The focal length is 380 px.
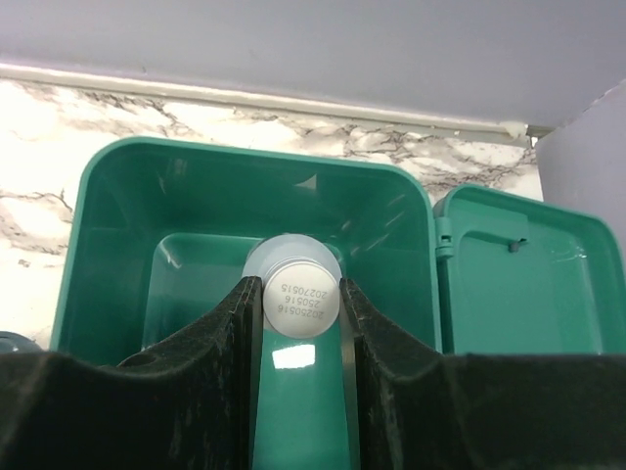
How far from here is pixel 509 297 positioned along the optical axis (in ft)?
0.766

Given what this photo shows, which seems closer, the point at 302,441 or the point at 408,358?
the point at 408,358

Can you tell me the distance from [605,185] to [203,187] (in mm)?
341

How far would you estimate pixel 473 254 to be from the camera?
0.226 m

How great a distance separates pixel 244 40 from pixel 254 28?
1.5cm

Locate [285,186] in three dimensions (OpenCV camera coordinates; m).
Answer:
(-0.017, -0.028, 0.208)

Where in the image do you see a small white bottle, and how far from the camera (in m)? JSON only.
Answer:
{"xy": [300, 294], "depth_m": 0.141}

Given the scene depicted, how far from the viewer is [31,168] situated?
273 millimetres

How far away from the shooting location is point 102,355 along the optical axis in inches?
7.21

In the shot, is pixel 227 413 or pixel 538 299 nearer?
pixel 227 413

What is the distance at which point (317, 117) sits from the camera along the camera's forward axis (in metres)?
0.336

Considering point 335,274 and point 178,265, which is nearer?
point 335,274

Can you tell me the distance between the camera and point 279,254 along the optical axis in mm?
152

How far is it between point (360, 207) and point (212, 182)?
8.8cm

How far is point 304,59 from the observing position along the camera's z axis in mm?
298

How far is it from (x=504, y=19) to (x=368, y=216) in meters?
0.171

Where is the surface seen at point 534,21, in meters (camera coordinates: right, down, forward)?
(0.152, -0.151, 0.263)

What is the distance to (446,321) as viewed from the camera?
0.179m
